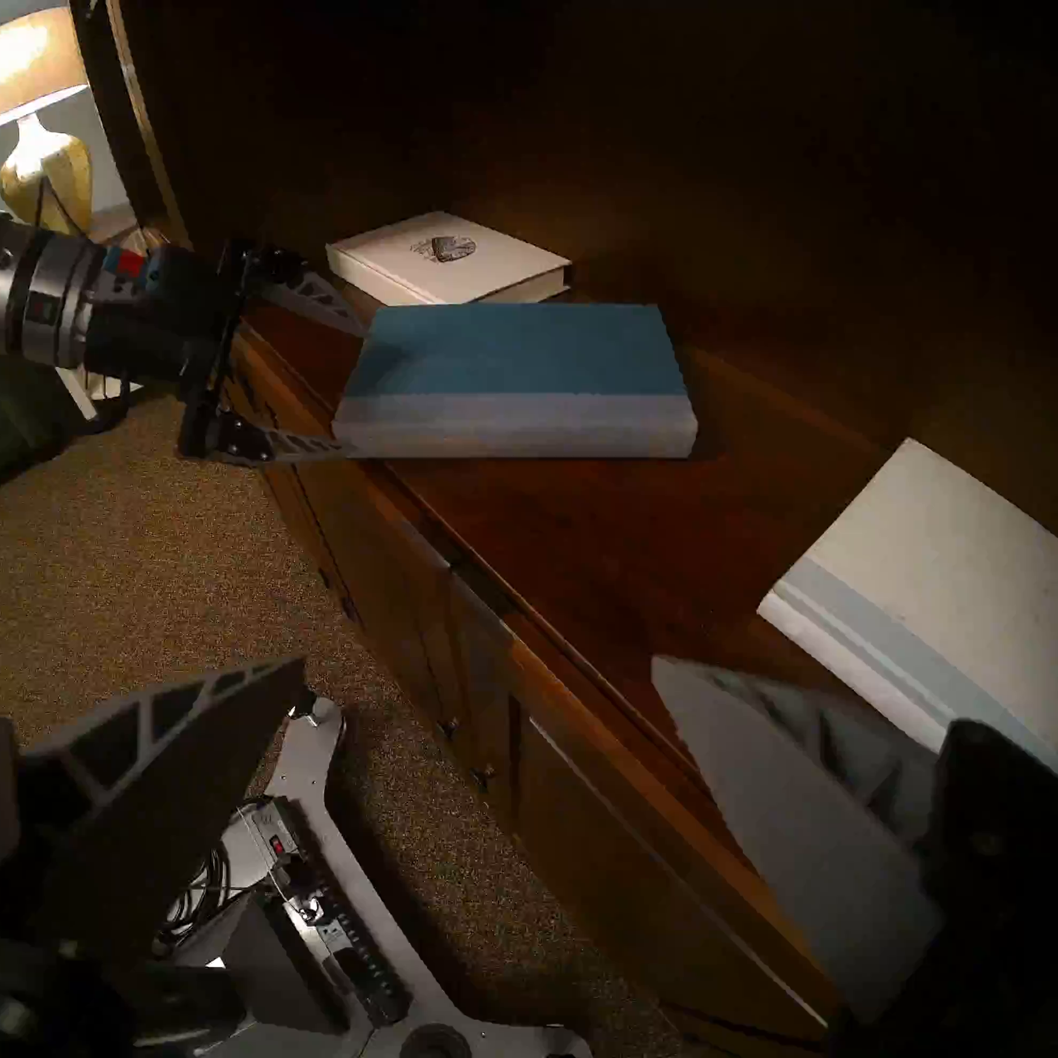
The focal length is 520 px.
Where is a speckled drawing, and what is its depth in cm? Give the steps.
Location: (441, 248)
Edges: (412, 250), (476, 248)
Apparent size = sqrt((476 - 412)**2 + (250 - 248)**2) = 64 px
Real size ~ 6.8 cm
Distance from the camera = focal length * real size / apparent size = 520 * 6.8 / 64 = 55.2 cm
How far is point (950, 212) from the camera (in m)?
0.232
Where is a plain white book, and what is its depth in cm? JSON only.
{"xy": [935, 596], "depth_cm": 24.0}
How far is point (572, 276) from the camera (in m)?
0.512
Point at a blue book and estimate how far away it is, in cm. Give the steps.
Location: (451, 380)
Edges: (349, 380), (682, 380)
Apparent size = 682 - 349 = 333 px
Real size ~ 23.8 cm
Distance from the camera = focal length * real size / apparent size = 520 * 23.8 / 333 = 37.2 cm
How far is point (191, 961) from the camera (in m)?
0.594
